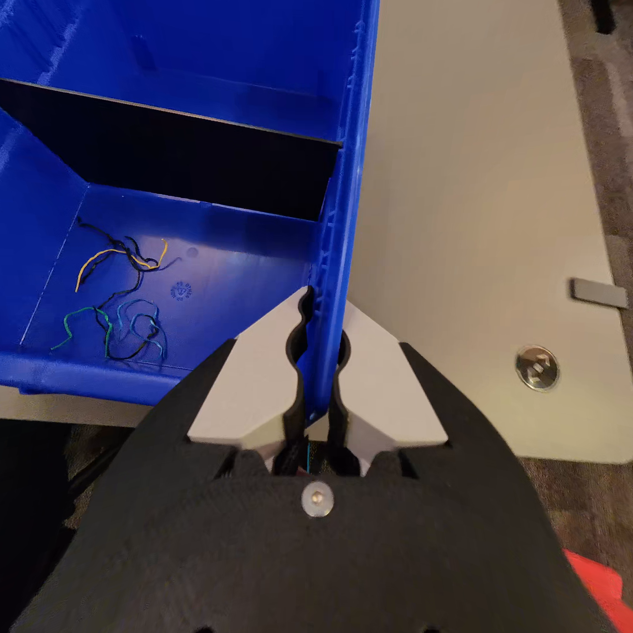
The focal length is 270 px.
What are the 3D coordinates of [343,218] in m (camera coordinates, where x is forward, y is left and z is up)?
(0.111, -0.011, 0.041)

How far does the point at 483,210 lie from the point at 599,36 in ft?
7.225

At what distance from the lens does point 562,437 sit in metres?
0.191

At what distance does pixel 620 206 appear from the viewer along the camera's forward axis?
1117 mm

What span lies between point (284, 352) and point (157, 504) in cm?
4.9

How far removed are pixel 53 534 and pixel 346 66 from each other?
573 millimetres

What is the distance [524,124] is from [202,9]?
301mm

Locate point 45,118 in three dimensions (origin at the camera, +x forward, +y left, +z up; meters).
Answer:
(0.154, 0.157, 0.115)

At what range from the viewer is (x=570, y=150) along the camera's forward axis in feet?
0.845

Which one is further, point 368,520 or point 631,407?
point 631,407

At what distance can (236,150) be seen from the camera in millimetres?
158

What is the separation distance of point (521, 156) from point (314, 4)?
21.8 cm

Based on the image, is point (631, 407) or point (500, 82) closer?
point (631, 407)

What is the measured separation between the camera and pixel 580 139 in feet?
0.858

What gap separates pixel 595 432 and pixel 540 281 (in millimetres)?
119

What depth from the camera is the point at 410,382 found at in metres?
0.079

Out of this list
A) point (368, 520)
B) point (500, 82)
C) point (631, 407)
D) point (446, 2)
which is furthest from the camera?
point (446, 2)

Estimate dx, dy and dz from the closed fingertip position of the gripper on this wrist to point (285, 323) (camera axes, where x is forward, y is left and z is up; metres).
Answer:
(-0.049, 0.013, -0.018)

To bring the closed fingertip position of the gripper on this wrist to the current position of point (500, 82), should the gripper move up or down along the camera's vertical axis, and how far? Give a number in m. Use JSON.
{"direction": "up", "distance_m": 0.227}

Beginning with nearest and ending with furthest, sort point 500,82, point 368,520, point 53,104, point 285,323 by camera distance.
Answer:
point 368,520
point 285,323
point 53,104
point 500,82

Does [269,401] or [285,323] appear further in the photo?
[285,323]

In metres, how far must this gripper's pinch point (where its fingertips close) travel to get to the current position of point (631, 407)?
0.256

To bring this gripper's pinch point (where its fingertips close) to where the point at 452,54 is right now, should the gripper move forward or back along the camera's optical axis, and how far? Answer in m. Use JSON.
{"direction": "forward", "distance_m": 0.127}

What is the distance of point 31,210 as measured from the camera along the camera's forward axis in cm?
17.2

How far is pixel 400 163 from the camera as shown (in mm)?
241

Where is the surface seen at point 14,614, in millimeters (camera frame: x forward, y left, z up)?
(264, 300, -296)

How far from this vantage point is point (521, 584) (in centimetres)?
4.0
